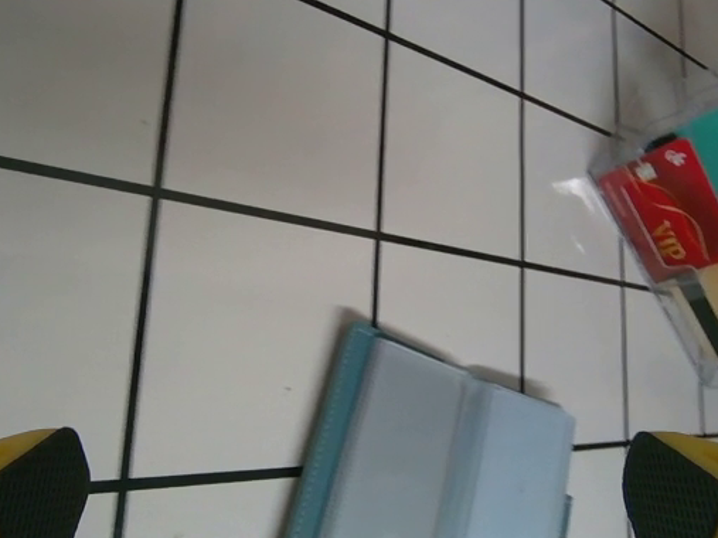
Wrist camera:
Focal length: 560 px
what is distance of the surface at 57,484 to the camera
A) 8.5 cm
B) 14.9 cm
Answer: A
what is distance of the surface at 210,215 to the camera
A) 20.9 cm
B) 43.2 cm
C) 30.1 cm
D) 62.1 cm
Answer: A
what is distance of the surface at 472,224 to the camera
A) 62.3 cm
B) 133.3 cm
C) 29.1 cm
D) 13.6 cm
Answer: C
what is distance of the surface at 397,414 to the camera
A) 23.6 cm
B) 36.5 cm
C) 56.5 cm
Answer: A
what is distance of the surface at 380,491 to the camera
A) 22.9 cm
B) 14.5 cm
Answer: A
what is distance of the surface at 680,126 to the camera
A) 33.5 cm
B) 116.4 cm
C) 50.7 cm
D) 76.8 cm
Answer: A
